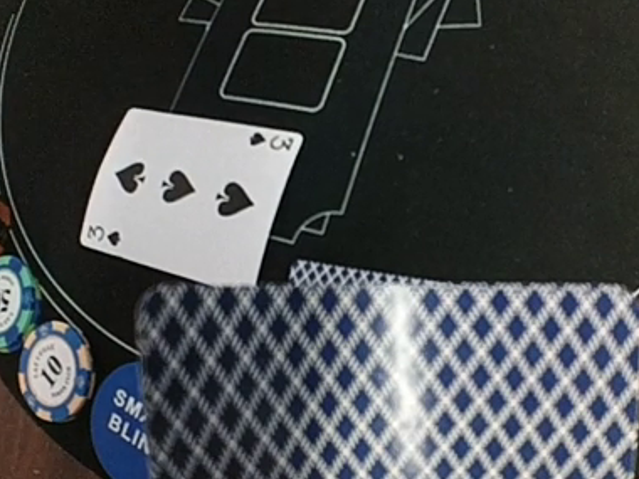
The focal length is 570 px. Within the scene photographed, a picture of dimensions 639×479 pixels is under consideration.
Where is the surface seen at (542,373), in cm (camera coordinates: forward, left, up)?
(5.8, -2.5, -1.5)

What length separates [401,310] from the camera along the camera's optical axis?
62 millimetres

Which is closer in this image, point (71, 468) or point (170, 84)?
point (71, 468)

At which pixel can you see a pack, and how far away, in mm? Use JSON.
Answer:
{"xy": [390, 474], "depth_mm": 59}

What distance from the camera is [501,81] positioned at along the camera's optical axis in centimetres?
19.0

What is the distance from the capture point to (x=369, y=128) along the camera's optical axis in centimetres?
20.0

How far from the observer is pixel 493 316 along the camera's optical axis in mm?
61

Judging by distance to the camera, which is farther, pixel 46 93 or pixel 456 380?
pixel 46 93

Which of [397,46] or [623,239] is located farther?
[397,46]

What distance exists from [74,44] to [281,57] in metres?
0.120

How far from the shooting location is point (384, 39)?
0.208 meters

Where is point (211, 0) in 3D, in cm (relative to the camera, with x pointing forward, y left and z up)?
(24.0, 5.2, 10.7)

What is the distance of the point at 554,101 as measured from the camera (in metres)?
0.183

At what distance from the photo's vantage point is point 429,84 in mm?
198

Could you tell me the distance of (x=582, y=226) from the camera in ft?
0.557

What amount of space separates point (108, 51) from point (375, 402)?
24.5cm

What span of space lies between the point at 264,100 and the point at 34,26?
6.51 inches
